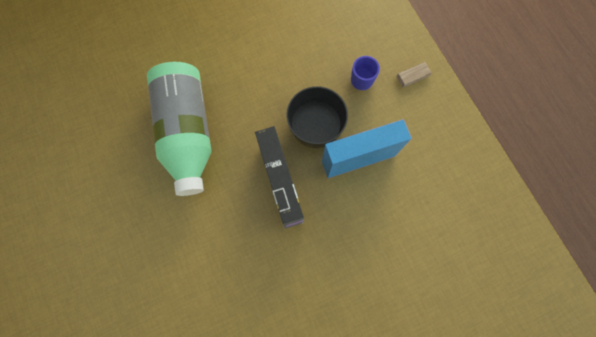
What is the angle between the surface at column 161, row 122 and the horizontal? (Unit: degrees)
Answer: about 27 deg
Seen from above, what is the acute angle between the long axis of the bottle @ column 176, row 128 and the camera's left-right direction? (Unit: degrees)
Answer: about 79 deg
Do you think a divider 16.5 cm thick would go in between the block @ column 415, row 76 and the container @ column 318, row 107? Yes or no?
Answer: no
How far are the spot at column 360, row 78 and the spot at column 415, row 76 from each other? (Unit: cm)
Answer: about 7.6 cm
